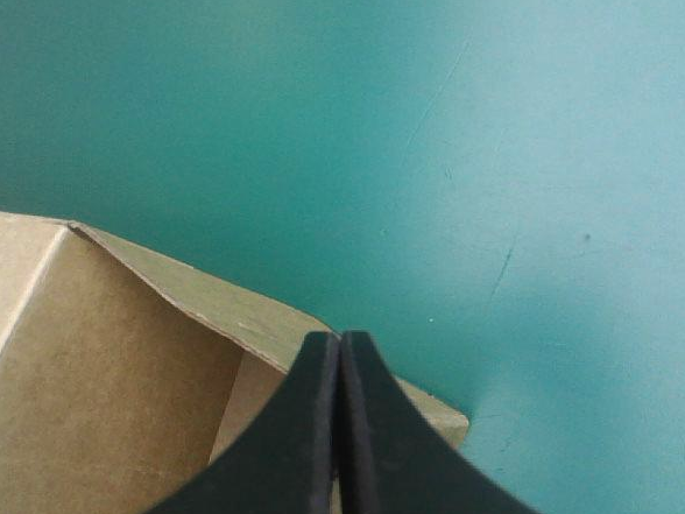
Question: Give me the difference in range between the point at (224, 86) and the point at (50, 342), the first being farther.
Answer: 19.2 centimeters

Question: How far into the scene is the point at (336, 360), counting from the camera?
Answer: 10.5 centimeters

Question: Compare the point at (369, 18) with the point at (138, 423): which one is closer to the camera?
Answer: The point at (138, 423)

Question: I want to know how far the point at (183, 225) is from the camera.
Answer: 35.9 centimeters

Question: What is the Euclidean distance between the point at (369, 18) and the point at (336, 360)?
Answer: 27.1 centimeters

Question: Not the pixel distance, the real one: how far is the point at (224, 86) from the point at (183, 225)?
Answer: 9.1 centimeters

